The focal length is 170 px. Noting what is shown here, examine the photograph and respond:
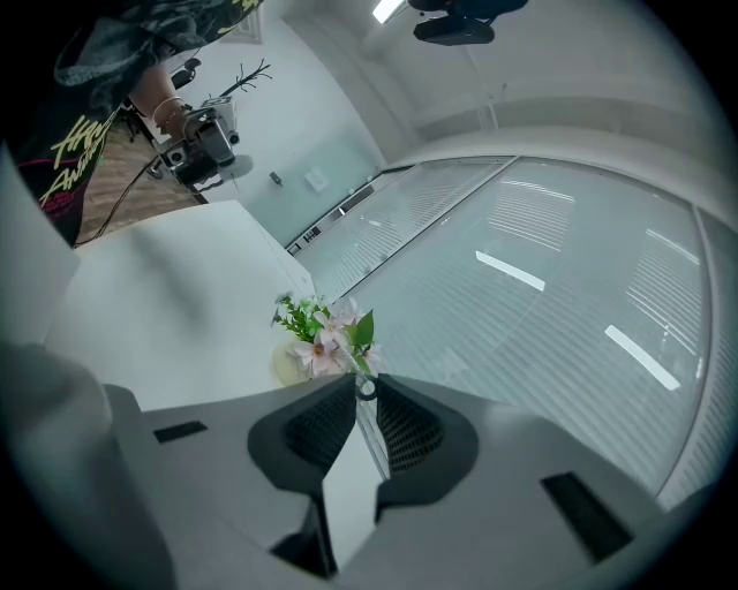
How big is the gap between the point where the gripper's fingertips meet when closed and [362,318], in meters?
0.206

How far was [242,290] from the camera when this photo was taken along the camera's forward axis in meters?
0.366

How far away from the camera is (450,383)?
344 millimetres

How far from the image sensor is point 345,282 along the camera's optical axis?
0.815 meters

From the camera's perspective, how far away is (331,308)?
1.011ft

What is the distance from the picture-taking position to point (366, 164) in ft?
6.968

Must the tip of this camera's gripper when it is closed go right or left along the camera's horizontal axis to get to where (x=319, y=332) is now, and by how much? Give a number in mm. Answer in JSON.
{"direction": "left", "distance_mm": 60}

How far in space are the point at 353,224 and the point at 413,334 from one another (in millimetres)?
1058

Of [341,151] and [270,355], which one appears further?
[341,151]

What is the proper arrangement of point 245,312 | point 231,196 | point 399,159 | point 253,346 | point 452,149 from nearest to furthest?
point 253,346
point 245,312
point 452,149
point 231,196
point 399,159

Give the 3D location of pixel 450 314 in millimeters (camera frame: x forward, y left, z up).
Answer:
(454, -232, -69)

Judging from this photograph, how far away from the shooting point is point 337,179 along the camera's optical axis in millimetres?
2110

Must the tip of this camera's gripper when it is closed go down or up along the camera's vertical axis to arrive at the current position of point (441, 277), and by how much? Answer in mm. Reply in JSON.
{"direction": "up", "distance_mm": 93}

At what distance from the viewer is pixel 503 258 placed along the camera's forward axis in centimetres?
45.1

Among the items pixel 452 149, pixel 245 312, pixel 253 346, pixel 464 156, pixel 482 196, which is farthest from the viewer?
pixel 452 149

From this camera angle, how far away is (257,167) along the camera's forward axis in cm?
169.9

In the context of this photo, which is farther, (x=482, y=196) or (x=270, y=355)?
(x=482, y=196)

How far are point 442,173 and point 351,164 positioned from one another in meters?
1.484

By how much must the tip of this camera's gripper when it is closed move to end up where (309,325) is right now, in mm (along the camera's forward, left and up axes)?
(156, 84, -4)

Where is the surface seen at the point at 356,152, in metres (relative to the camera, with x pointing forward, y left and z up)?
(2.010, 0.140, 1.869)

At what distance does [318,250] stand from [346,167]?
1.554 m

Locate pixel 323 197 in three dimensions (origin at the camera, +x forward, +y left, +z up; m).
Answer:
(2.172, 0.597, 1.253)

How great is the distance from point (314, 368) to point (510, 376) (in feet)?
1.259

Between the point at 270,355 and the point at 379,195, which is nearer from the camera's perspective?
the point at 270,355

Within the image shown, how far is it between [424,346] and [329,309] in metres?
0.285

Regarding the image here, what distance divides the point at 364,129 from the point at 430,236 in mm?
2310

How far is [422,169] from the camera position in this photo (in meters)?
1.401
